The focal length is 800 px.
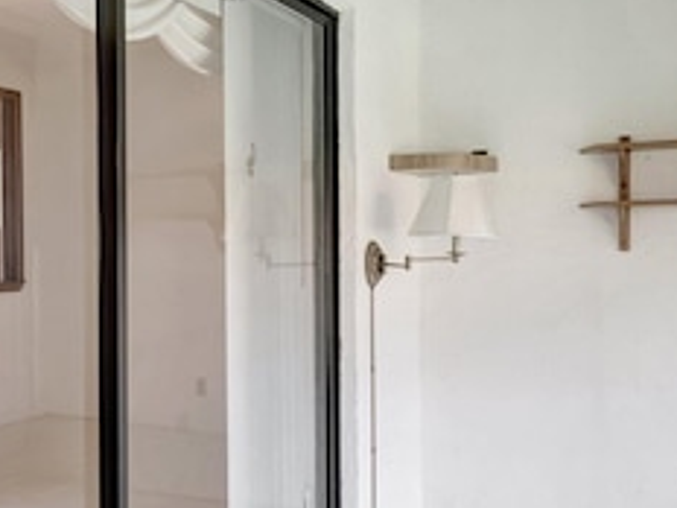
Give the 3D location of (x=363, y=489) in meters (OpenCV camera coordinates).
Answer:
(0.09, 0.96, 3.29)

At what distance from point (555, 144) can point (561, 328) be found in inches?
31.1

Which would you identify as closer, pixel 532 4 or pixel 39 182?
pixel 39 182

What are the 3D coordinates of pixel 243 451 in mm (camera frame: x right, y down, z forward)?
(-351, 713, 2891)

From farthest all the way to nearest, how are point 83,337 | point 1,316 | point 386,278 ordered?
point 386,278, point 1,316, point 83,337

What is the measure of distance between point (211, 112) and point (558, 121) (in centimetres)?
158

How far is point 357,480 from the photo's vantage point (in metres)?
3.25

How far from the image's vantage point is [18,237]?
2.63 meters

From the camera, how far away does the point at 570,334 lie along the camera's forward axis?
3.47m

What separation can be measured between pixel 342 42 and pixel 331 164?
49cm

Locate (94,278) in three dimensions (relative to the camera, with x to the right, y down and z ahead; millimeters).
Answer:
(-663, 67, 2134)

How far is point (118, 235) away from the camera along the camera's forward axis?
209 centimetres

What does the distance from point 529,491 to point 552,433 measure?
288 millimetres

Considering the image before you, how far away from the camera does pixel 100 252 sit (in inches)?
82.7

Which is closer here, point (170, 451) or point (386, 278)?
point (170, 451)

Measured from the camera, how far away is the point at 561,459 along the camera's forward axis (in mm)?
3500

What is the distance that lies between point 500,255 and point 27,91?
2.10 metres

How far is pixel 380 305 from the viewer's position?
135 inches

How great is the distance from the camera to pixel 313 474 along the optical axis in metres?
3.20

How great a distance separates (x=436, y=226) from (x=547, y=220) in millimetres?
581

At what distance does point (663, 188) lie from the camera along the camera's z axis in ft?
10.9

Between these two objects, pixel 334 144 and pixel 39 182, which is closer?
pixel 39 182

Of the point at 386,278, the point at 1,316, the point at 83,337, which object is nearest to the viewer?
the point at 83,337
